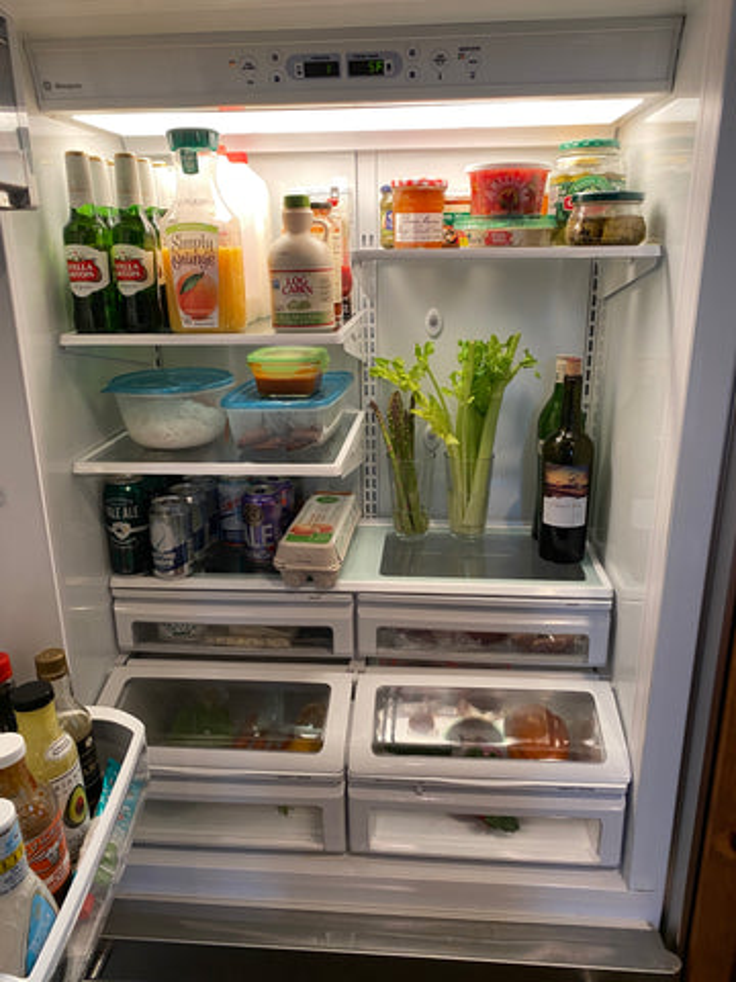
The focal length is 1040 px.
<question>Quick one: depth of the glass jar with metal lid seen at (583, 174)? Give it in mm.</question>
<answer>1426 mm.</answer>
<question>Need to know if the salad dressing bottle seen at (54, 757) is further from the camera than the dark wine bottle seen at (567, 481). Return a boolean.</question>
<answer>False</answer>
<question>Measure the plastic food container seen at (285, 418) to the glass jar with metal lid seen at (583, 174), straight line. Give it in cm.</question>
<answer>53.2 cm.</answer>
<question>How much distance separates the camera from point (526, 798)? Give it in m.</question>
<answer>1.420 m.</answer>
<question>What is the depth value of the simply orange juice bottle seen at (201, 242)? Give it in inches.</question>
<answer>53.1 in.</answer>
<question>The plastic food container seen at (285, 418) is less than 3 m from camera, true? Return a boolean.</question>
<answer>True</answer>
